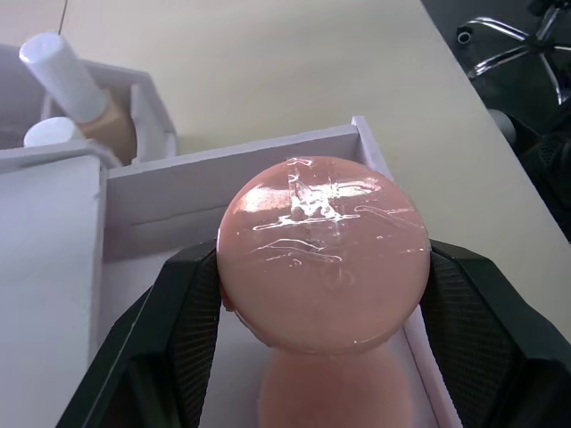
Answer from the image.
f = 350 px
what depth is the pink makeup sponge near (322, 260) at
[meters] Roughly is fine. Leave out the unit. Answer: 0.09
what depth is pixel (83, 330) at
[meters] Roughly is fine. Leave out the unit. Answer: 0.10
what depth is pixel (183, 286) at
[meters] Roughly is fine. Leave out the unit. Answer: 0.07
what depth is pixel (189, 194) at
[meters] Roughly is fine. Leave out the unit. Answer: 0.16
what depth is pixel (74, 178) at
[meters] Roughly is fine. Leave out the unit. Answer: 0.13
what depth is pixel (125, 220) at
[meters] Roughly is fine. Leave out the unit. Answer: 0.16
